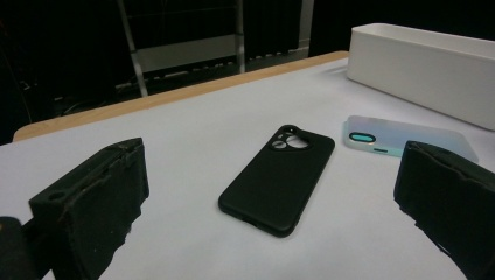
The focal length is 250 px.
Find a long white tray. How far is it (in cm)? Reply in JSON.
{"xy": [426, 64], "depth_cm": 38.0}
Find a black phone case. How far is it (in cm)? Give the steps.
Pixel: (279, 179)
Edges: (251, 162), (311, 192)
Span in pixels = sqrt((311 - 251)^2 + (192 - 162)^2) = 67 px
Real span ≈ 7.3 cm
Depth = focal length * real span / span in pixels = 250 * 7.3 / 67 = 27.2 cm
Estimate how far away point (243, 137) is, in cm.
34.7
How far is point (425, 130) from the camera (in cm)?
35.4
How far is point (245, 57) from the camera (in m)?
2.467
